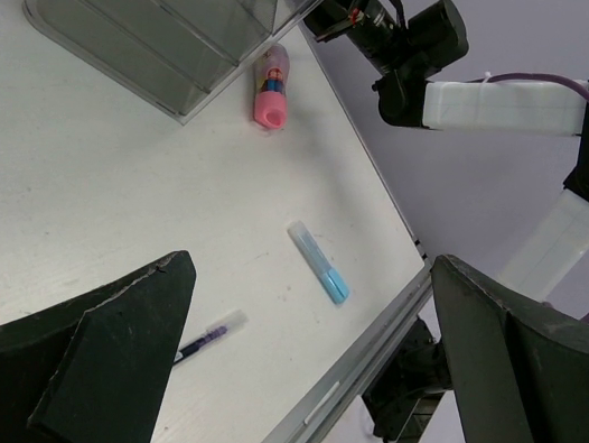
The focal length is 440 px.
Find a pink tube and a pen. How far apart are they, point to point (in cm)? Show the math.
Pink tube: pixel (273, 63), depth ~ 60.6 cm
Pen: pixel (236, 320), depth ~ 44.8 cm
Difference in the image plane ~ 31.6 cm
Depth difference = 60.6 - 44.8 = 15.8 cm
Straight-line distance = sqrt(difference in the image plane**2 + depth difference**2) = sqrt(31.6**2 + 15.8**2) = 35.3 cm
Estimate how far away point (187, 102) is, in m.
0.469
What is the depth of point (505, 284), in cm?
49.7
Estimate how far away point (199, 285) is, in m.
0.432
